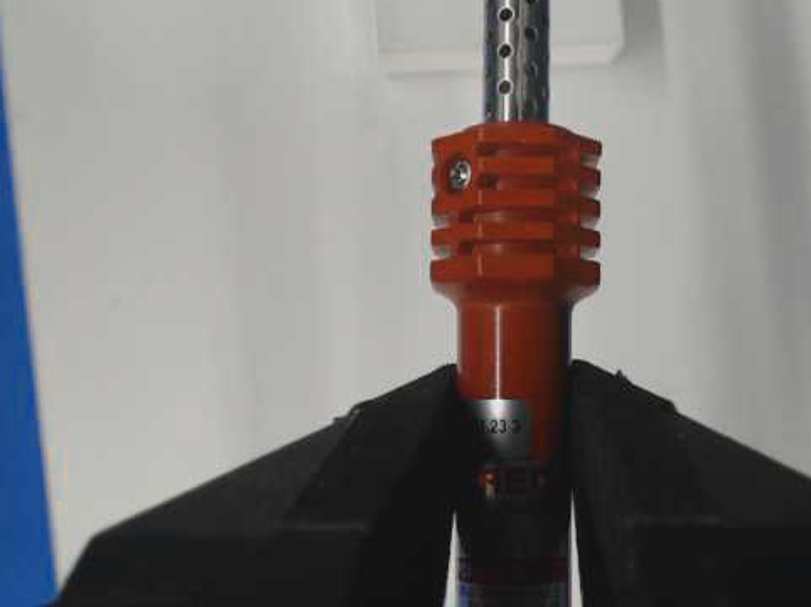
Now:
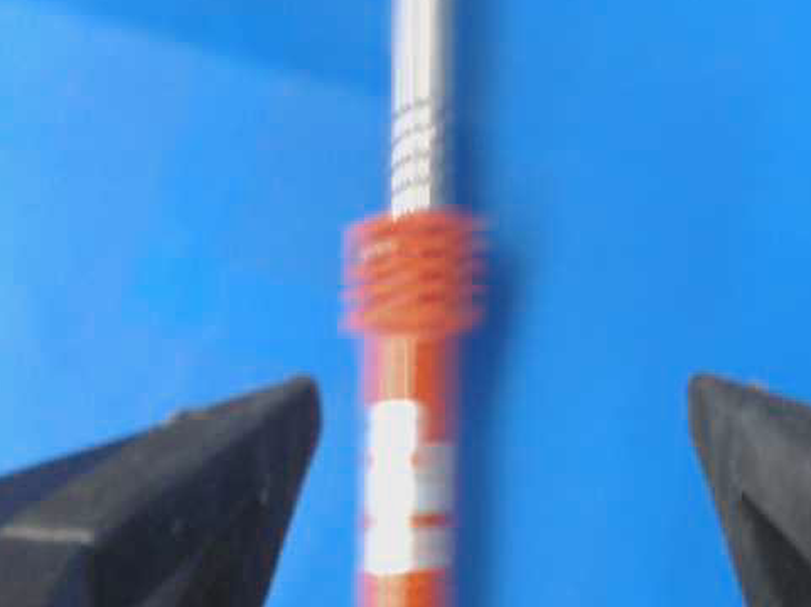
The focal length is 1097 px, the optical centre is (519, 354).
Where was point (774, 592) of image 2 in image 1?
on the gripper
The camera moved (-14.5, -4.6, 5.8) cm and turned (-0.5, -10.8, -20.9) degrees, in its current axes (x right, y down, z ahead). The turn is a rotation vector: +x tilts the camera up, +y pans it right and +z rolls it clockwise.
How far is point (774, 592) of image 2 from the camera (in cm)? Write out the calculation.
Match in image 1: it moves with the camera, so can't triangulate
Estimated depth ≈ 13.1 cm
